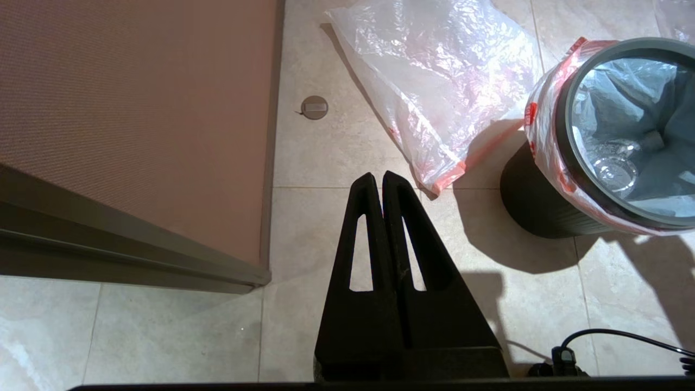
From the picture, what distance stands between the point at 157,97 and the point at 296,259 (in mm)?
479

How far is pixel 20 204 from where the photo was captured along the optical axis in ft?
0.487

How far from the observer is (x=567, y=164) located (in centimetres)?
45.8

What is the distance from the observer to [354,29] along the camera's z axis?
786 millimetres

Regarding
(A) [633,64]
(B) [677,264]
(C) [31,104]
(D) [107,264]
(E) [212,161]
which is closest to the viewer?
(C) [31,104]

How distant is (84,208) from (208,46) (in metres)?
0.243

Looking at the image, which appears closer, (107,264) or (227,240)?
(107,264)

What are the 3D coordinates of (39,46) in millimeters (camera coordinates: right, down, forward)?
(-140, -70, 160)

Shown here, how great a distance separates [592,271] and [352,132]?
559mm

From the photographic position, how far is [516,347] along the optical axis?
65.7cm

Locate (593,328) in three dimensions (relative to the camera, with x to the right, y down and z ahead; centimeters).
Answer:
(46.9, 24.5, 66.1)

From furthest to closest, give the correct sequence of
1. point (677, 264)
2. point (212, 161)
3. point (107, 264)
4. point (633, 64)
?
point (677, 264)
point (633, 64)
point (212, 161)
point (107, 264)

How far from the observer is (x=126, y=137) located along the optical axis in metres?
0.220

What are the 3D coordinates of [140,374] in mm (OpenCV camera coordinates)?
(-374, 318, 636)

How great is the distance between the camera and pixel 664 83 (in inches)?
20.73

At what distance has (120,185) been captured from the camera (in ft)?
0.702

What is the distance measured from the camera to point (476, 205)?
731mm

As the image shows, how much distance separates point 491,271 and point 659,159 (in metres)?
0.324

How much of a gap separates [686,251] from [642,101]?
1.225ft

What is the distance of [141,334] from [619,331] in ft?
2.954

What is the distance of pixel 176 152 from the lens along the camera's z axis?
28.9cm

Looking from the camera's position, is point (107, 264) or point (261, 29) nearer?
point (107, 264)
